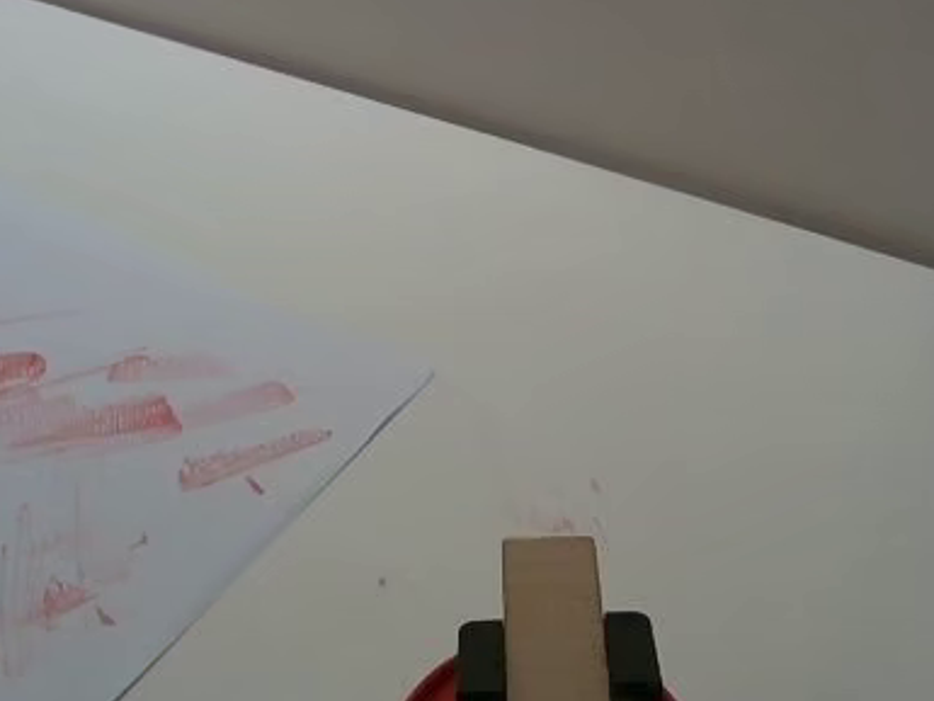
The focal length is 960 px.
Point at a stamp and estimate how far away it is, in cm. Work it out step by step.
Location: (556, 610)
Edge pixels: (504, 687), (606, 682)
Size in pixels = √((606 − 504)² + (687 − 682)²) = 102 px
Real size ≈ 1.6 cm
Distance from the camera = focal length × real size / size in pixels = 960 × 1.6 / 102 = 15.1 cm
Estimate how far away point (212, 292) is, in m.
0.319
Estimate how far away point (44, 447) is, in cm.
26.1
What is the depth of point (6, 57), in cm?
43.1
